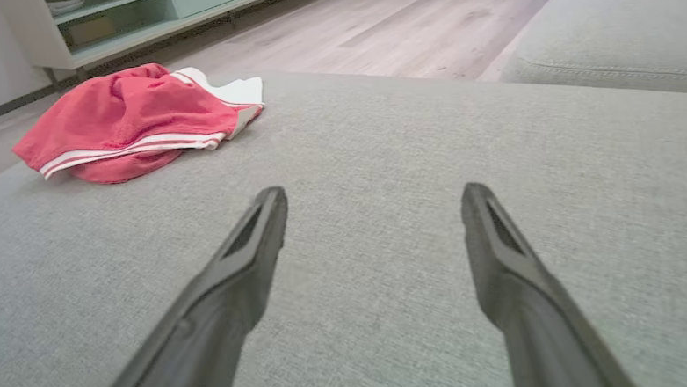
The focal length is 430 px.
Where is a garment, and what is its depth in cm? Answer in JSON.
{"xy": [146, 113], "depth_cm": 37.5}
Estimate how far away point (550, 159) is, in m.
0.278
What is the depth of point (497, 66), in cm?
143.9
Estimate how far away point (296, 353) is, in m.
0.198
